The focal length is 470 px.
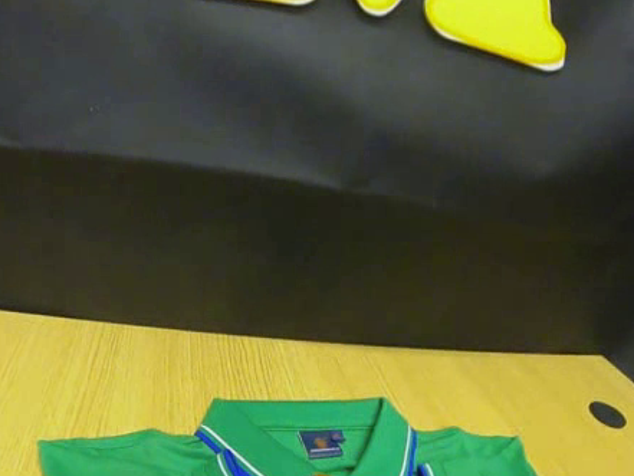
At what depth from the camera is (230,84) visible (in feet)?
1.06

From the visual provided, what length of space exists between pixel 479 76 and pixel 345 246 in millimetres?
219

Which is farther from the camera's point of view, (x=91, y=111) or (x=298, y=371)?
(x=298, y=371)

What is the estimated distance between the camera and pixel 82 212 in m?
0.32

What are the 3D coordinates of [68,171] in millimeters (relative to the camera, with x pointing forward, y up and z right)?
(306, 62, -181)

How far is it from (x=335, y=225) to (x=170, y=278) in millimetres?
147

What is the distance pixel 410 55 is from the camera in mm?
357

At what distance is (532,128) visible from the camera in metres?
0.42

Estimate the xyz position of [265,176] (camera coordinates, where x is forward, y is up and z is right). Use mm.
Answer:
(350, 54, -38)

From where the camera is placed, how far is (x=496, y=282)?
18.54 inches

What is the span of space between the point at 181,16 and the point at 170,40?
0.02 metres

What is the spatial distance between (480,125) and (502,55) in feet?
0.28

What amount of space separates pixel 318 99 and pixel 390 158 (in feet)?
0.26

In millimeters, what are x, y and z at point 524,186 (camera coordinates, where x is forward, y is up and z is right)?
(433, 64, 212)

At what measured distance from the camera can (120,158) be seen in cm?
31.3

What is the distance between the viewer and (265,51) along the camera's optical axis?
0.32m

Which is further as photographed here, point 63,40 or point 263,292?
point 263,292

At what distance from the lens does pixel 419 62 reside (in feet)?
1.18

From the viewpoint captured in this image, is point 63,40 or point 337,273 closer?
point 63,40

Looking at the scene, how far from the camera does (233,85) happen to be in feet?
1.06

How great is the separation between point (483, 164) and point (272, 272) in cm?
22.7
